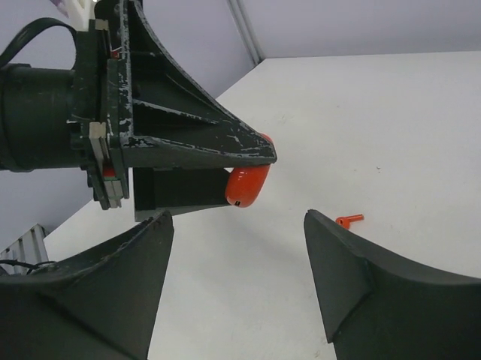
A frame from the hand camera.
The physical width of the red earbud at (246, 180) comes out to 2.0 cm.
